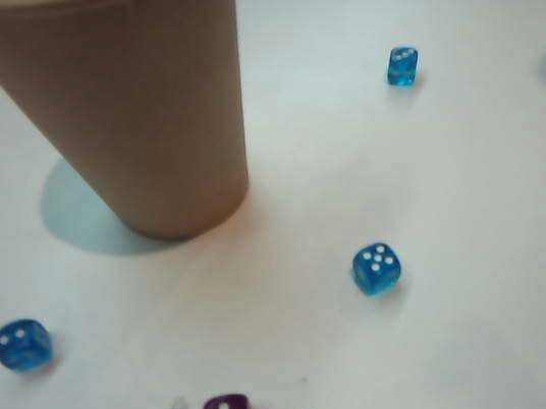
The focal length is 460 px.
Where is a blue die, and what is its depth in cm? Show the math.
Pixel: (375, 267)
Edges: (354, 279), (396, 258)
Apparent span = sqrt((396 - 354)**2 + (279 - 258)**2) = 47 px
Physical span ~ 1.4 cm
Depth = focal length * physical span / apparent span = 460 * 1.4 / 47 = 13.7 cm
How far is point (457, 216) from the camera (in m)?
0.163
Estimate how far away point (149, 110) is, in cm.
11.4
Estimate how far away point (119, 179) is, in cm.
13.6
